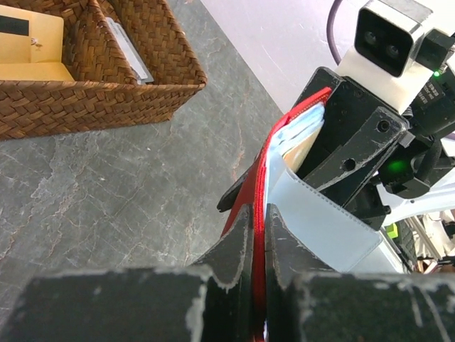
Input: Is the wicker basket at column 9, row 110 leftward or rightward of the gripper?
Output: Going by the photo, left.
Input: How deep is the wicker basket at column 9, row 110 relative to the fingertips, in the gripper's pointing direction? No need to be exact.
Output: Approximately 9 cm.
